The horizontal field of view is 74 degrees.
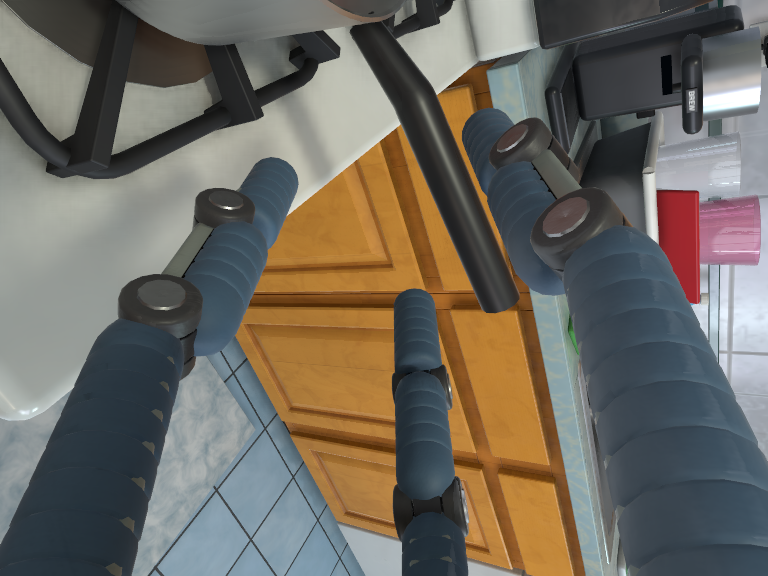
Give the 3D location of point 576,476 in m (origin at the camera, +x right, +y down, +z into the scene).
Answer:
(0.386, 0.378, 1.029)

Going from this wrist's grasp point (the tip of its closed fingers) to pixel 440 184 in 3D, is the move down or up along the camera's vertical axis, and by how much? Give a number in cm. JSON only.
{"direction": "up", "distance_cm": 3.0}

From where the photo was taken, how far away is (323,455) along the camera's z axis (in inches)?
58.07

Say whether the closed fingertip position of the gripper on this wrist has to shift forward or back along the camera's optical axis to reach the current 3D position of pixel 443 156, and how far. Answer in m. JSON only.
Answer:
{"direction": "forward", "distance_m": 0.074}

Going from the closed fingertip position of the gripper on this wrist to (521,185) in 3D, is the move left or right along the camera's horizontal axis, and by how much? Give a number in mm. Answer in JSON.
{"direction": "right", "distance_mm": 26}

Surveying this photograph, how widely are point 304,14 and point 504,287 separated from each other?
0.16 meters

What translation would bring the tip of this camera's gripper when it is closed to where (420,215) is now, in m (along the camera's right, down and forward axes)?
(0.060, -0.105, 0.715)

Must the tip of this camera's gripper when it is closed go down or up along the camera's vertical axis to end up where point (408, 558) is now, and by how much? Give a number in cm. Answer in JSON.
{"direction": "down", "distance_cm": 8.3}

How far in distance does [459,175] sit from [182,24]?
0.14 metres

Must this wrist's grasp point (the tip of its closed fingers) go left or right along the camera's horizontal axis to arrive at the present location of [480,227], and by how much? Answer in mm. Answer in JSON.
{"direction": "right", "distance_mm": 46}

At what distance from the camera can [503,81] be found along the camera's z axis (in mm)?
665

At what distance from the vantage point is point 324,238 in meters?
0.98

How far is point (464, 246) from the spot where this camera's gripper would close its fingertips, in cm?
10.1

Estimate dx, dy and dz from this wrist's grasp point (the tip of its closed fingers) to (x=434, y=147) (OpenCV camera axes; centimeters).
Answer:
(2.1, -4.6, 7.2)

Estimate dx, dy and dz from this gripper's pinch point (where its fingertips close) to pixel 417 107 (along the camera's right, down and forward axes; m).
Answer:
(0.013, -0.062, 0.064)

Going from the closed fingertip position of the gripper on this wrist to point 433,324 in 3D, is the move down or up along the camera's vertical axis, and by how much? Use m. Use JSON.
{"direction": "down", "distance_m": 0.032}

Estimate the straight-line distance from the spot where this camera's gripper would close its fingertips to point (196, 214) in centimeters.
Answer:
6.2

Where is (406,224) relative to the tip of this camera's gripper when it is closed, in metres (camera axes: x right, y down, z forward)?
(0.037, -0.091, 0.722)

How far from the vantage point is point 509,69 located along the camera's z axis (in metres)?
0.65
